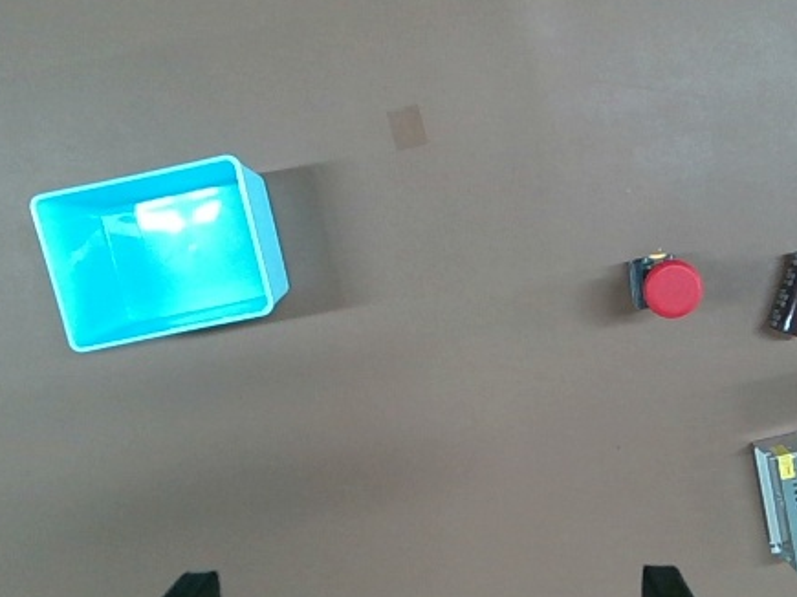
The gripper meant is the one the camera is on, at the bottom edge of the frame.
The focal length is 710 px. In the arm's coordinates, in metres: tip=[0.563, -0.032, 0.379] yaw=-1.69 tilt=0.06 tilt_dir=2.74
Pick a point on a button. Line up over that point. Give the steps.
Button: at (673, 288)
Where the gripper would land: (475, 323)
Error right in the image ≈ 0.133 m
Error up in the image ≈ 0.032 m
Image right, in the arm's axes = (cos(yaw), sin(yaw)) = (cos(-1.69), sin(-1.69)) = (-0.119, -0.993)
Image up, in the arm's axes = (-sin(yaw), cos(yaw)) = (0.993, -0.119)
Move = error right × image right + error up × image up = 0.133 × (-0.119, -0.993) + 0.032 × (0.993, -0.119) = (0.016, -0.136) m
New position = tip + move = (0.563, -0.032) + (0.016, -0.136) = (0.579, -0.168) m
Distance to move = √(0.016² + (-0.136)²) = 0.137 m
Already lined up (within 0.02 m)? 0.137 ≥ 0.02, so no
